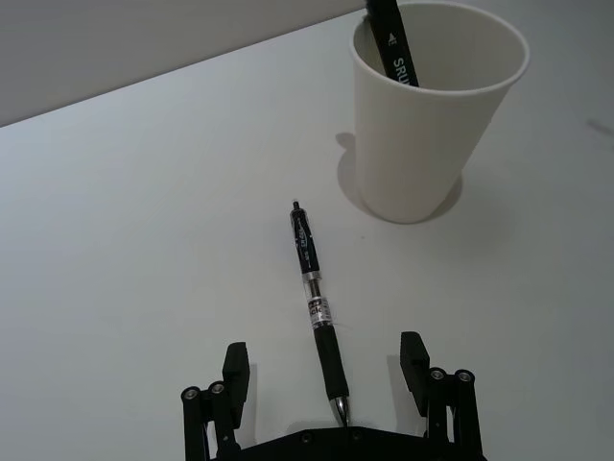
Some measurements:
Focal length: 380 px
1. Am I right that the spot at pixel column 167, row 272 is closer to the camera than the spot at pixel column 35, row 126, or not?
Yes.
2. Work out how far the spot at pixel column 543, row 175 is from the camera's viewpoint. In centimeters, please.
About 32.7 centimetres.
3. Give me the depth of the spot at pixel column 90, row 306. In centimeters, please.
About 23.1 centimetres.
4. What's the range from the camera to the spot at pixel column 94, row 338 in centimeters?
About 22.2 centimetres.
5. How far away does the spot at pixel column 171, row 114 sit from the point where this was shot in centimeters?
About 33.1 centimetres.
6. Distance of the spot at pixel column 92, row 397 relative to the spot at pixel column 94, row 338 in centimeters?
About 3.3 centimetres.
